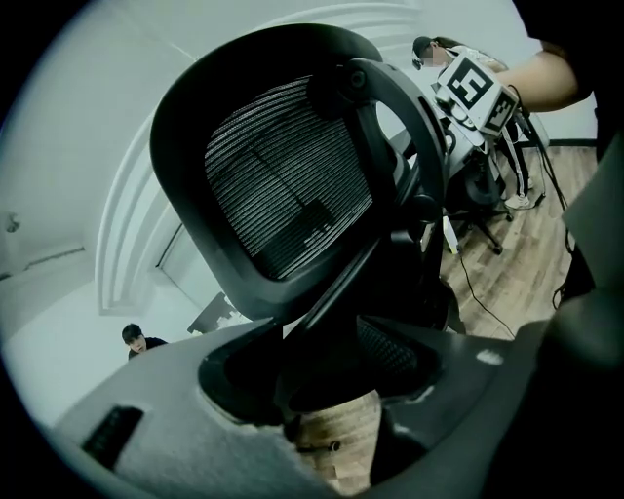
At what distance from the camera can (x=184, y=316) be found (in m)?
1.185

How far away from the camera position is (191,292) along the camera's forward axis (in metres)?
1.338

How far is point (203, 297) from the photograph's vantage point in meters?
1.371

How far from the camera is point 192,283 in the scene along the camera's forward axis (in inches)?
51.68
